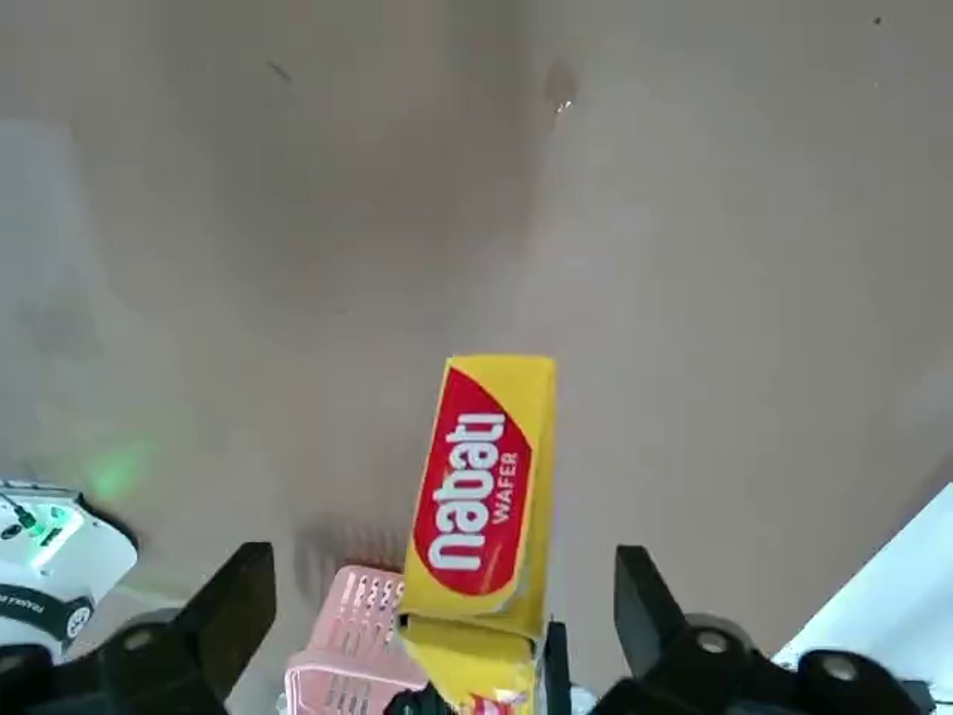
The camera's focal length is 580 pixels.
Question: Could you work out how far sideways the hand has to go to line up with the long yellow-orange pack near (478,551)? Give it in m. Positive means right.
Answer: 0.008

Question: How far should the end effector advance along its axis to be level with the long yellow-orange pack near (478,551)? Give it in m.
Answer: 0.031

